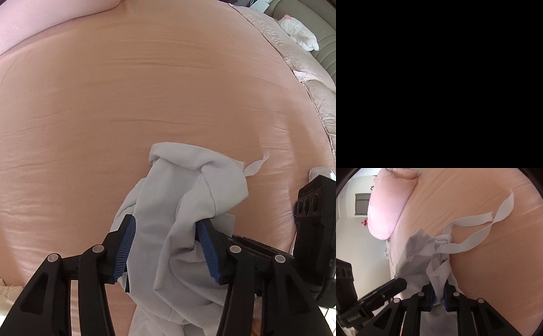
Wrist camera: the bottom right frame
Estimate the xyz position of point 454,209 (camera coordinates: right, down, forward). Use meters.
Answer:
(0.029, -0.097, 0.136)

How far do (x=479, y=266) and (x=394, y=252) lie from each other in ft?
2.293

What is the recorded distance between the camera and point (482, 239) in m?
0.095

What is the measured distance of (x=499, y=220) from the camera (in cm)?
7.3

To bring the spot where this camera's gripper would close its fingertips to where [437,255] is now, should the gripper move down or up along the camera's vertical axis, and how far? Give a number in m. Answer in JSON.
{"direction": "up", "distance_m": 0.039}

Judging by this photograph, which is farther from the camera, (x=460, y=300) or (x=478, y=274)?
(x=478, y=274)

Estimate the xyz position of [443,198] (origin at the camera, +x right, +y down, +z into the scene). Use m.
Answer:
(0.009, -0.151, 0.163)

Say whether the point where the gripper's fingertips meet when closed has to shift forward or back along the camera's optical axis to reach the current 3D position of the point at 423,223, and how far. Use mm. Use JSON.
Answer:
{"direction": "forward", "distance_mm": 100}

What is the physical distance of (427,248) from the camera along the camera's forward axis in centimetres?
11.5

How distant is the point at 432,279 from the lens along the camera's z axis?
0.090m

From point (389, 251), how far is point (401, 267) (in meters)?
1.059

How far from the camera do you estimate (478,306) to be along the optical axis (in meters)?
0.057

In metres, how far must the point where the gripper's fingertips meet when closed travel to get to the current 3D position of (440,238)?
0.074

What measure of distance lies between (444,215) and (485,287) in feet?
0.514

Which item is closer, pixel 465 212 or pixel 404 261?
pixel 404 261

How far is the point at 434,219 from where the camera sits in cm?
18.7

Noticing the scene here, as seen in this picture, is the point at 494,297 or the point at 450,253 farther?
the point at 450,253

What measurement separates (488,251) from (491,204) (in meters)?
0.073

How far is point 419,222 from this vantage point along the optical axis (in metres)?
0.258

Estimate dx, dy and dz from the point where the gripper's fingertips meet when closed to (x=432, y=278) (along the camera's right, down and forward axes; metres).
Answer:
(-0.009, -0.012, -0.039)

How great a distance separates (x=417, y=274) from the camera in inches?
4.57

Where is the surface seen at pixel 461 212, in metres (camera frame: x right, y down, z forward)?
(0.040, -0.081, 0.122)

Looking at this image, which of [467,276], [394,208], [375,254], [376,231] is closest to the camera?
[467,276]

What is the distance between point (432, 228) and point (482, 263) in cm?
14.6

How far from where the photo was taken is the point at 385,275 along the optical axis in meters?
1.702

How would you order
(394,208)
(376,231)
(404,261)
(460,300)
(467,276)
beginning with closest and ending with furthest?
(460,300)
(404,261)
(467,276)
(394,208)
(376,231)

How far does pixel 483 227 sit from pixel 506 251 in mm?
46
